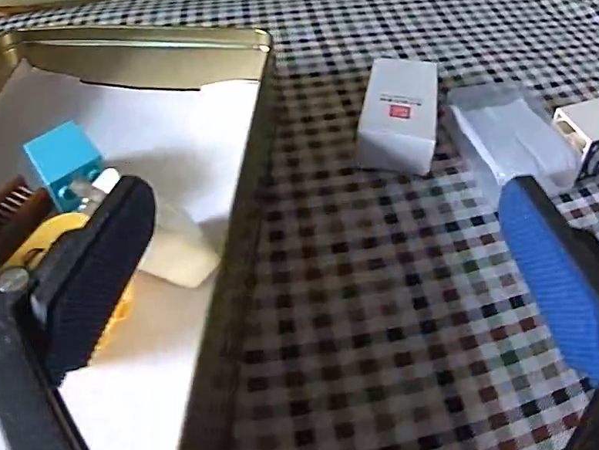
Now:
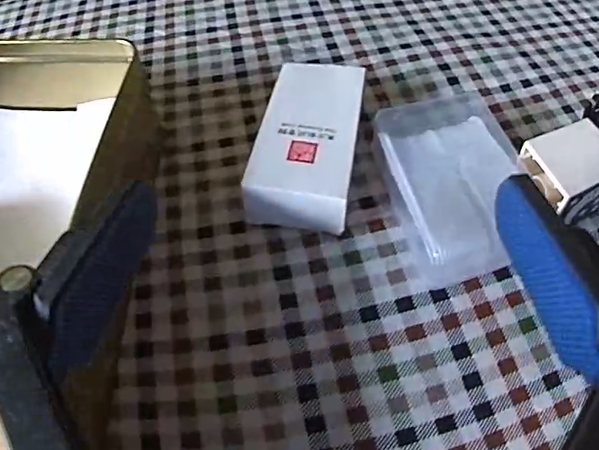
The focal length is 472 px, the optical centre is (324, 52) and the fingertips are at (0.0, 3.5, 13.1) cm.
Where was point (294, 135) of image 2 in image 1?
[392, 102]
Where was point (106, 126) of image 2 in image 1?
[259, 91]
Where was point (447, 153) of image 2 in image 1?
[502, 121]
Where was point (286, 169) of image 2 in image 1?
[390, 121]
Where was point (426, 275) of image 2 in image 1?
[493, 202]
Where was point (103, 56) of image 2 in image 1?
[238, 44]
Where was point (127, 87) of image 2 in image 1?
[267, 67]
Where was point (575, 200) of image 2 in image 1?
[596, 146]
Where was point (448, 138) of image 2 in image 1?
[501, 112]
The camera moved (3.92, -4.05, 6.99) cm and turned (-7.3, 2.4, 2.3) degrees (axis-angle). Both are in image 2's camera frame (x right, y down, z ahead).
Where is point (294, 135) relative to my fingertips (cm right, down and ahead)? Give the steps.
Match in image 1: (392, 102)
Lens distortion: small
Corrected for the turn = (392, 102) rotated by (7.3, -2.4, -2.3) degrees = (372, 39)
Shift in y = 39 − 135 = -96 px
Pixels from centre = 39 − 52 = -13 px
Depth = (focal length × move down − pixels from centre × move ahead) / shift = (472 × (-4.05) − (-13) × 6.99) / (-96) = (-1911.6 − (-90.87)) / (-96) = -1820.73 / (-96) = 19.0 cm
Right of the camera = (x − centre x) × depth / focal length = (294 − 324) × 19.0 / 472 = -1.2 cm
Down from the camera = (y − centre y) × depth / focal length = (135 − 52) × 19.0 / 472 = 3.3 cm
Offset = (right, down, depth) − fingertips = (-1.2, 3.3, 19.0) − (0.0, 3.5, 13.1) = (-1.2, -0.2, 5.9) cm
If I closed now, would that point be between the fingertips? no
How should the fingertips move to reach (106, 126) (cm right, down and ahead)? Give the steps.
Match in image 1: (259, 91)
Lens distortion: too large to triangulate
Depth by eye ≈ 15.6 cm
Right of the camera ≈ -7.9 cm
Down from the camera ≈ 2.7 cm
Offset = (right, down, depth) − fingertips = (-7.9, 2.7, 15.6) − (0.0, 3.5, 13.1) = (-7.9, -0.8, 2.5) cm
If I closed now, would that point be between the fingertips? no
